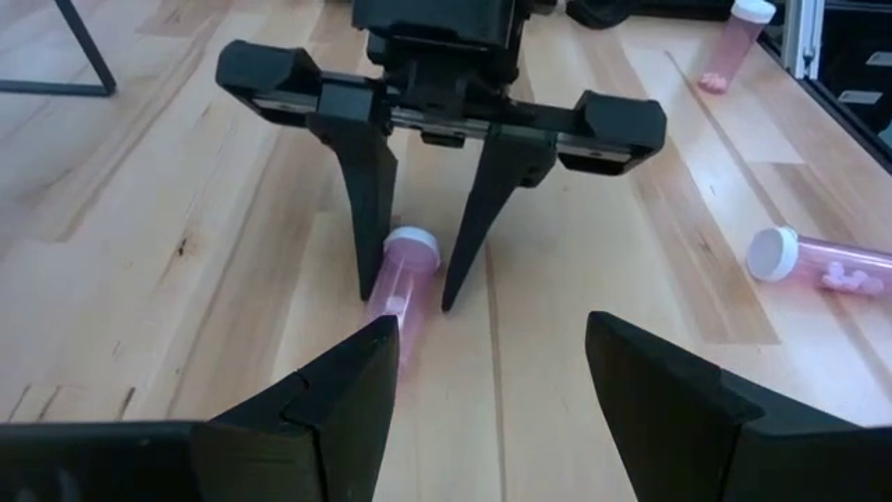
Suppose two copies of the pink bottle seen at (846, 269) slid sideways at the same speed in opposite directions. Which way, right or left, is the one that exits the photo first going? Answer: right
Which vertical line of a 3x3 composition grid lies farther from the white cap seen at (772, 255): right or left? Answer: left
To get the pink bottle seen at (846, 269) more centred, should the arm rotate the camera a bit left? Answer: no
